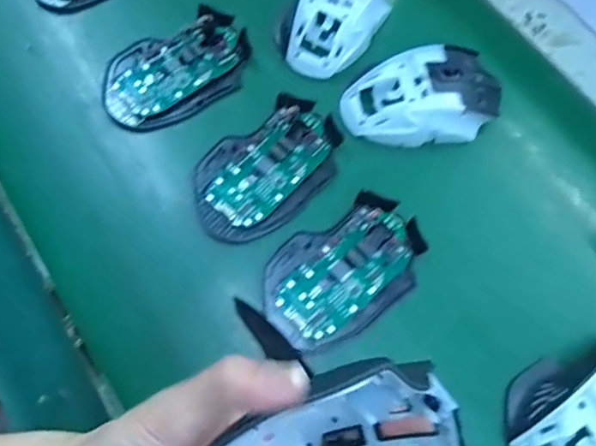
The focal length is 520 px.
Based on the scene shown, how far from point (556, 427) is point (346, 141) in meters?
0.214

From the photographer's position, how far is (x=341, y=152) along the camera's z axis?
1.199ft

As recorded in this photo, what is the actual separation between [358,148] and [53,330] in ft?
0.770

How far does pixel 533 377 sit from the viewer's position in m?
0.324

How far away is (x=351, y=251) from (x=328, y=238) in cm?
1.7

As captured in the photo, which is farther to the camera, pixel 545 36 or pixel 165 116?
pixel 545 36

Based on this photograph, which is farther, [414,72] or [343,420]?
[414,72]

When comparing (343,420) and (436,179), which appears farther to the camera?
(436,179)

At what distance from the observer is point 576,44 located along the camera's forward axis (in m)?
0.417

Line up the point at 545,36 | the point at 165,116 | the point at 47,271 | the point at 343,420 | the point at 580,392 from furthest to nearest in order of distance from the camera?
1. the point at 545,36
2. the point at 165,116
3. the point at 47,271
4. the point at 580,392
5. the point at 343,420

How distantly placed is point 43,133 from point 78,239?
0.086m

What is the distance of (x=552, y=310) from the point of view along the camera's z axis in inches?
13.91

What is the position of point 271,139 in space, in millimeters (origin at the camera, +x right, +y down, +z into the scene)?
(-19, -58, 358)

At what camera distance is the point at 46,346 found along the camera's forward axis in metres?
0.316

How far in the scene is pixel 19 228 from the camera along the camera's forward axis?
0.338m

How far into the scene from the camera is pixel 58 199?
34.6 centimetres

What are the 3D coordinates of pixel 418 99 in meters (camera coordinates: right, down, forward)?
(0.083, -0.086, 0.357)

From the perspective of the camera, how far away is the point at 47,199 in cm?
34.6

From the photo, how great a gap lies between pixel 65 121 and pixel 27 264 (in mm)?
105

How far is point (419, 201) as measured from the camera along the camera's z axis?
0.369m

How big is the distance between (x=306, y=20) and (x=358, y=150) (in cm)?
10.5

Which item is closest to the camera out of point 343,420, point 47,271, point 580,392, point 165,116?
point 343,420

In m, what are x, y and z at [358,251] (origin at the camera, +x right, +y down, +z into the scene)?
(0.039, 0.018, 0.338)
